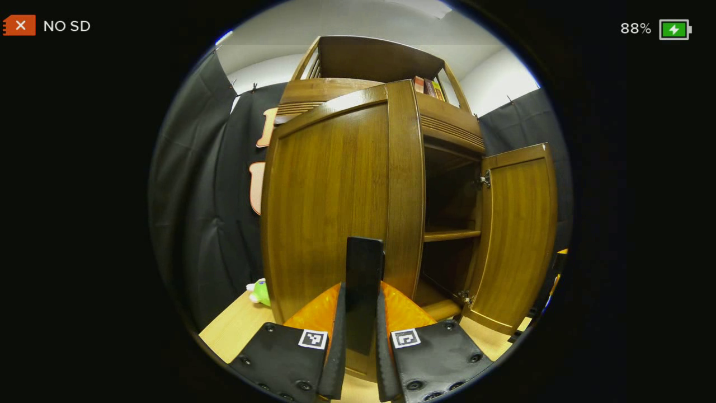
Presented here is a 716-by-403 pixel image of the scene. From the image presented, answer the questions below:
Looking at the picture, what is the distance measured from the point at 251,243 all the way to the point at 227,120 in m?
0.99

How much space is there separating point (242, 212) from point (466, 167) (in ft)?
3.63

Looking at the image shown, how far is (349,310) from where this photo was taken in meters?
0.11

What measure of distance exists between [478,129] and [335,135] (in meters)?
0.42

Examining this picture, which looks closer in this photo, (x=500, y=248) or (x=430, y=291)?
(x=500, y=248)

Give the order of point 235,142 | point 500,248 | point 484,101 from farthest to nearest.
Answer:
point 484,101 > point 235,142 > point 500,248

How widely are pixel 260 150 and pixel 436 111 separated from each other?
90.4 centimetres

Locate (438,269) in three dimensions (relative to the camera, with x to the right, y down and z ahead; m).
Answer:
(0.293, 0.269, 0.564)

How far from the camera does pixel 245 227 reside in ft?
2.92

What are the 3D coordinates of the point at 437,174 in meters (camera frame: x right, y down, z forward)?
(0.300, -0.126, 0.615)

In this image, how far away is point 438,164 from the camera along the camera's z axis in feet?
1.57

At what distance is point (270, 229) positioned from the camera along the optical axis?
0.926ft

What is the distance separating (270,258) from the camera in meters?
0.28

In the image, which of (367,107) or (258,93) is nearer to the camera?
(367,107)

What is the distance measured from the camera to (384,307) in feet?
0.31

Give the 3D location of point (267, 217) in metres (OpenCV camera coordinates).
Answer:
(-0.158, 0.026, 0.285)

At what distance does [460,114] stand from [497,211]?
298 mm

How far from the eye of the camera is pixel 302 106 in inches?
11.76

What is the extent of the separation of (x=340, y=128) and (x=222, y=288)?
1224mm

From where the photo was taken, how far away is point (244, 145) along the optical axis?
90.1 centimetres

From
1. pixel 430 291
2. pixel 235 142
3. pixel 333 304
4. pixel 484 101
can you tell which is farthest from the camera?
pixel 484 101

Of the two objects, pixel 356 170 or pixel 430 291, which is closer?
pixel 356 170

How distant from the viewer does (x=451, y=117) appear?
34.3 centimetres
